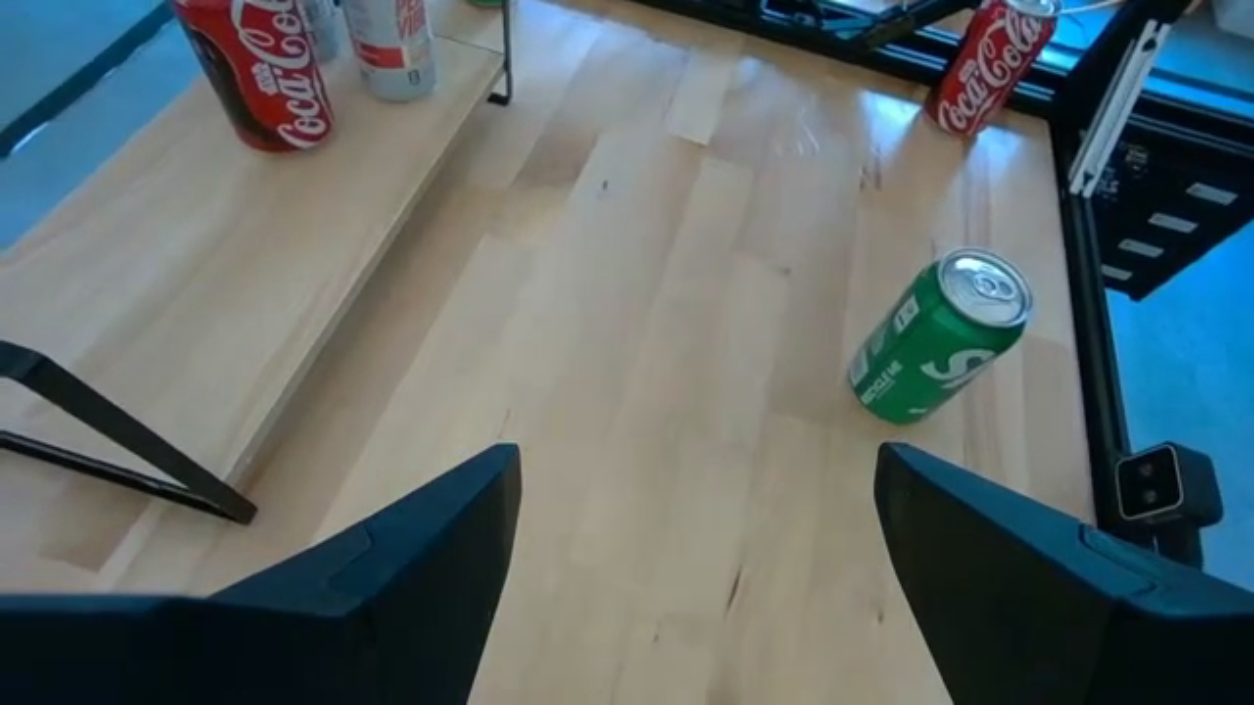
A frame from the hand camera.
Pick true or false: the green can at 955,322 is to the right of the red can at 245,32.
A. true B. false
A. true
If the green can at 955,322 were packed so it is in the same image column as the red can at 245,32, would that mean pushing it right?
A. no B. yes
A. no
